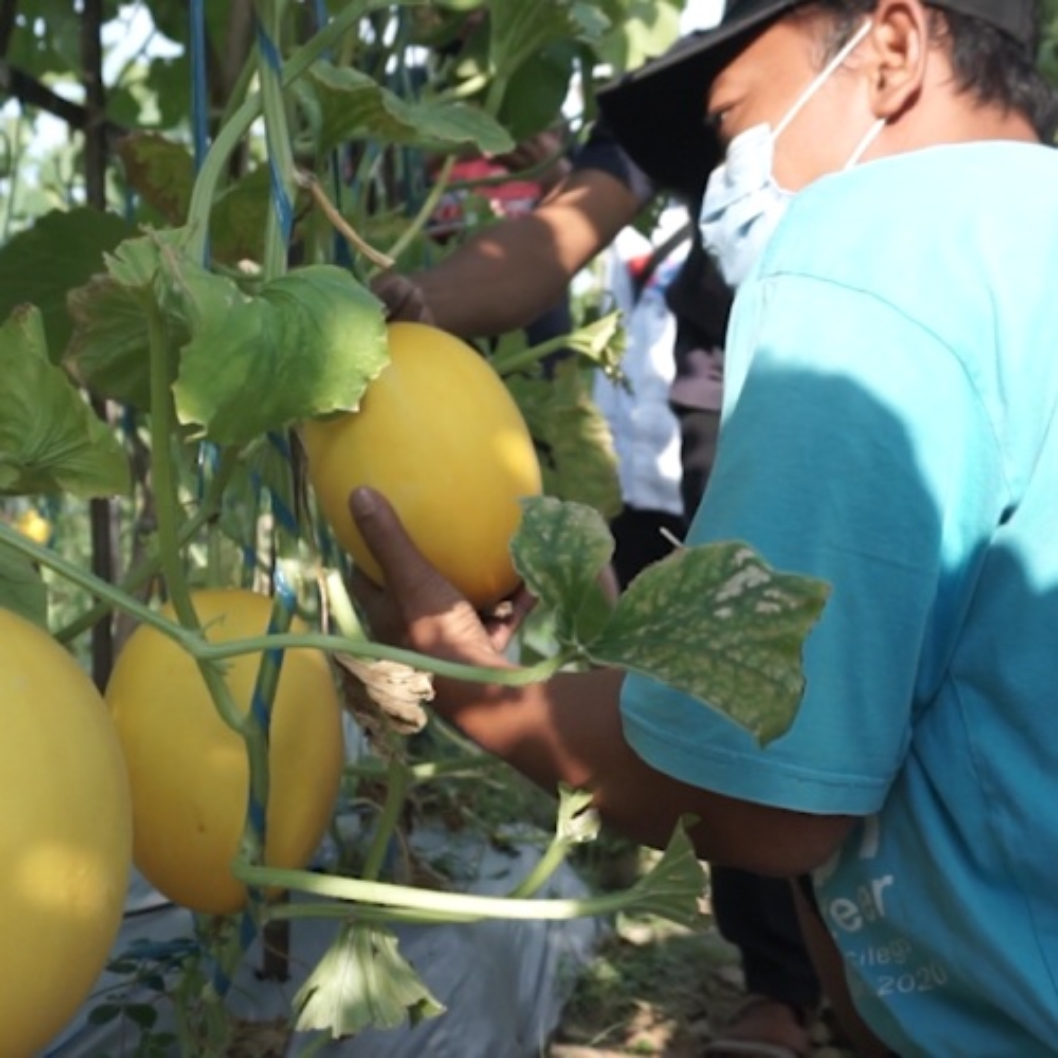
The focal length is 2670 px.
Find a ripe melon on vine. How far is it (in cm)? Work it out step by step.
Position in the image: (432, 460)
Endpoints: (388, 329), (491, 604)
Apparent size = √((491 - 388)² + (604 - 329)²) = 294 px
Actual size ≈ 16.9 cm
Distance from the camera = focal length × actual size / apparent size = 2670 × 16.9 / 294 = 153.5 cm
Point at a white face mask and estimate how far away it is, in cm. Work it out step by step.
Position in the image: (756, 185)
Endpoints: (712, 254), (868, 20)
Apparent size = √((868 - 712)² + (254 - 20)²) = 281 px
Actual size ≈ 18.7 cm
Distance from the camera = focal length × actual size / apparent size = 2670 × 18.7 / 281 = 177.7 cm
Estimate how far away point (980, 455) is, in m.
1.396
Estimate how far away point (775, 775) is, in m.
1.374
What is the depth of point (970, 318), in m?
1.391
